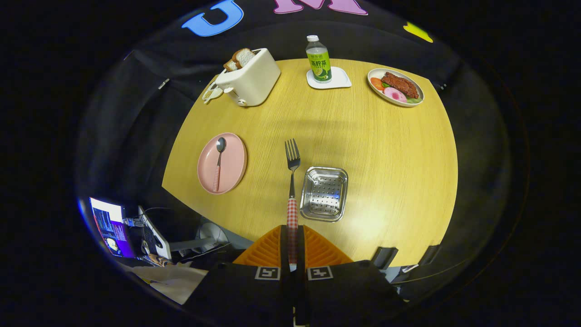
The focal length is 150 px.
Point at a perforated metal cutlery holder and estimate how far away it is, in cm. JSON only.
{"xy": [324, 193], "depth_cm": 32.1}
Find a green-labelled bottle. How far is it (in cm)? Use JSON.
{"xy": [318, 60], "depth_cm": 29.5}
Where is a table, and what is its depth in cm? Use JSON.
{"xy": [386, 150], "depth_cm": 31.2}
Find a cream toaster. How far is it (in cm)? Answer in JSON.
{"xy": [249, 77], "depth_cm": 33.0}
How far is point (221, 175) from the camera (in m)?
0.422
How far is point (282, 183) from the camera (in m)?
0.367
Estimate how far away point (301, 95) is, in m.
0.418
